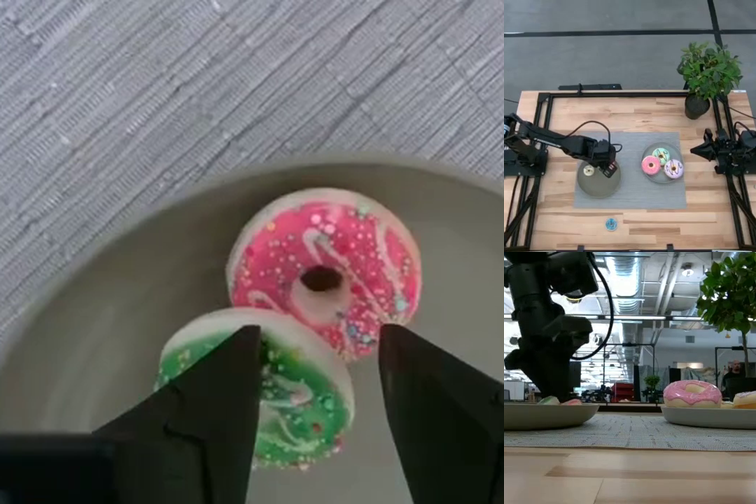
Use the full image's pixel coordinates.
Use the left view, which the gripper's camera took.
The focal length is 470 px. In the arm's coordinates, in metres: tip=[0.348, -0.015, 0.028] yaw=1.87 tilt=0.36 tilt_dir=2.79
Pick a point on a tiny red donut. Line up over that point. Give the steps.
Tiny red donut: pixel (320, 274)
Spot straight below the gripper: (325, 348)
Gap right in the picture ≈ 0.002 m
Gap up in the picture ≈ 0.016 m
Picture right, in the arm's axes = (cos(yaw), sin(yaw)) = (cos(1.87), sin(1.87)) = (-0.295, 0.956)
Picture up, in the arm's axes = (-sin(yaw), cos(yaw)) = (-0.956, -0.295)
Move = gap right × picture right + gap up × picture up = 0.002 × (-0.295, 0.956) + 0.016 × (-0.956, -0.295) = (-0.016, -0.003) m
Target = tip + move = (0.348, -0.015) + (-0.016, -0.003) = (0.332, -0.018) m
Distance to move = √((-0.016)² + (-0.003)²) = 0.016 m
Lined up before moving (within 0.02 m)? 0.016 < 0.02, so yes
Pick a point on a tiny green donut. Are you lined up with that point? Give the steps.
Tiny green donut: pixel (286, 401)
Spot straight below the gripper: (325, 348)
Gap right in the picture ≈ -0.010 m
Gap up in the picture ≈ -0.012 m
Picture right, in the arm's axes = (cos(yaw), sin(yaw)) = (cos(1.87), sin(1.87)) = (-0.295, 0.956)
Picture up, in the arm's axes = (-sin(yaw), cos(yaw)) = (-0.956, -0.295)
Move = gap right × picture right + gap up × picture up = -0.010 × (-0.295, 0.956) + (-0.012) × (-0.956, -0.295) = (0.014, -0.006) m
Target = tip + move = (0.348, -0.015) + (0.014, -0.006) = (0.362, -0.021) m
Distance to move = √(0.014² + (-0.006)²) = 0.015 m
Lined up (within 0.02 m)? 0.015 < 0.02, so yes
